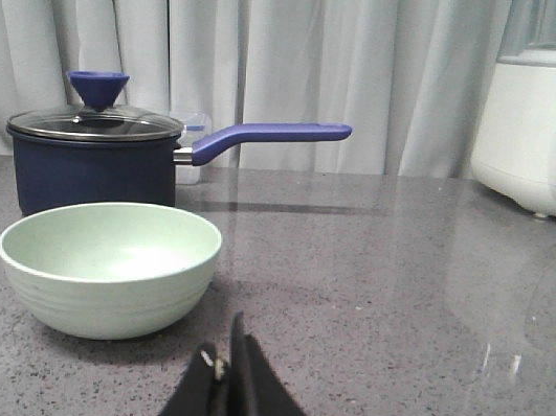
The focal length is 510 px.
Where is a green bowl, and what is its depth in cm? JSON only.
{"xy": [106, 271], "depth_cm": 37.3}
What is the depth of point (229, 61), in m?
0.695
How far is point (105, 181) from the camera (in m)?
0.457
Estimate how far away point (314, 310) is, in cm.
35.0
